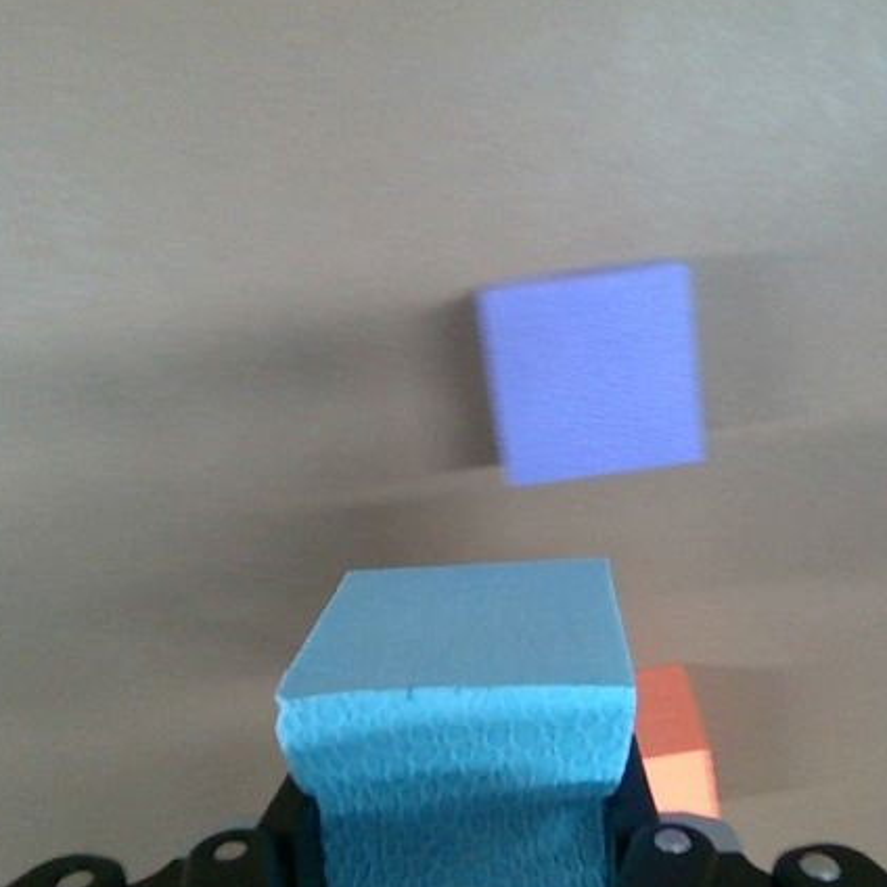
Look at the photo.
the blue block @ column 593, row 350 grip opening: 0.061m
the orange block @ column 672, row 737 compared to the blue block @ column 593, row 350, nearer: the blue block
